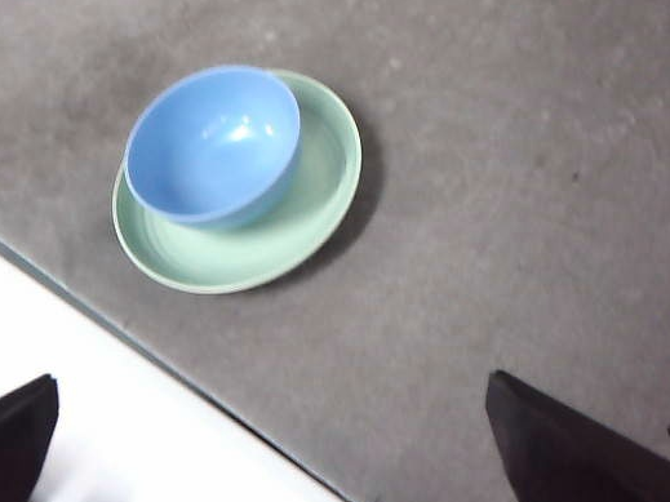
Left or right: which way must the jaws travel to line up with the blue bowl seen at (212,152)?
Pretty sure it's left.
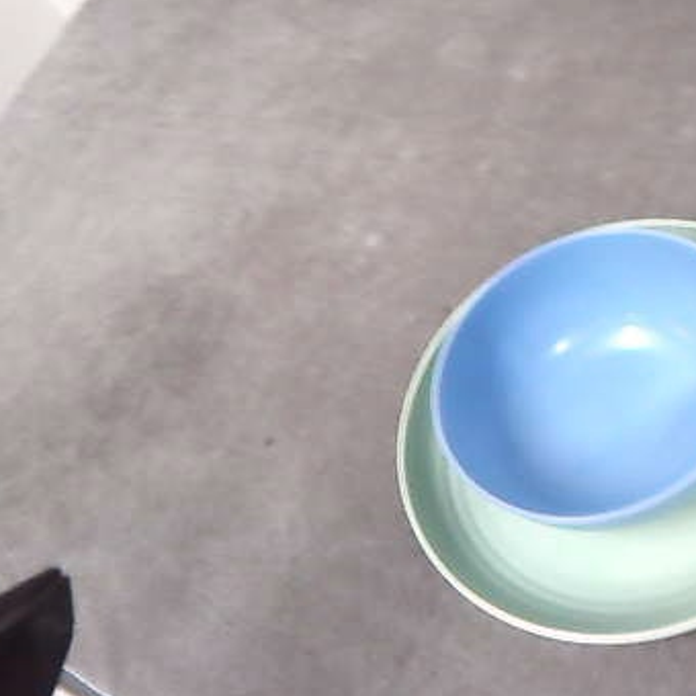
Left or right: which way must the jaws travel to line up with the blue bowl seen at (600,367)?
Pretty sure it's right.
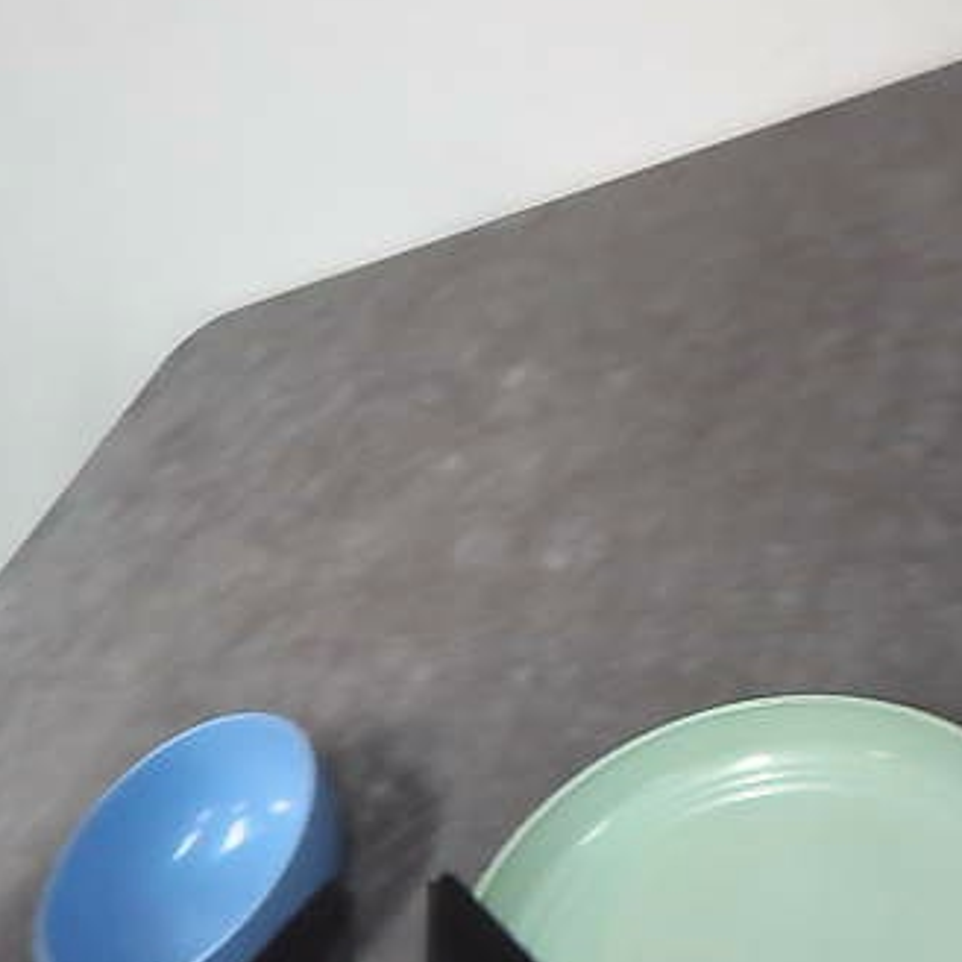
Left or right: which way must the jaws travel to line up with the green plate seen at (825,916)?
Pretty sure it's right.
